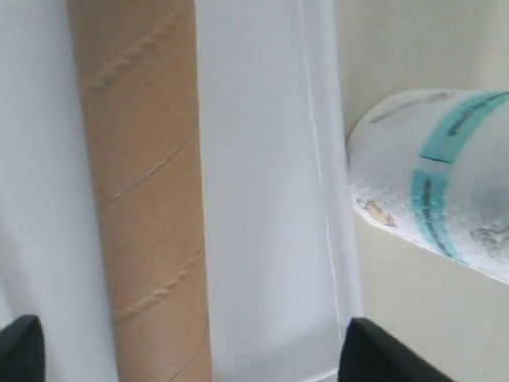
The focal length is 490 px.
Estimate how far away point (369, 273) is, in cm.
30.8
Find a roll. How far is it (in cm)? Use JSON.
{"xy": [136, 57], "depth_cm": 18.4}
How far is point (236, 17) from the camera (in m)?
0.241
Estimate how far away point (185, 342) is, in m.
0.231
